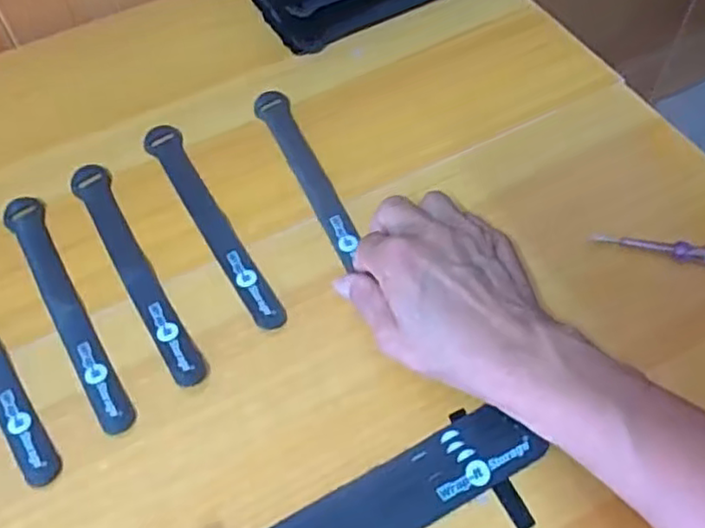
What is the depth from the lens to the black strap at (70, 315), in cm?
44.0
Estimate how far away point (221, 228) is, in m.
0.467
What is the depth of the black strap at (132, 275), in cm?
45.2
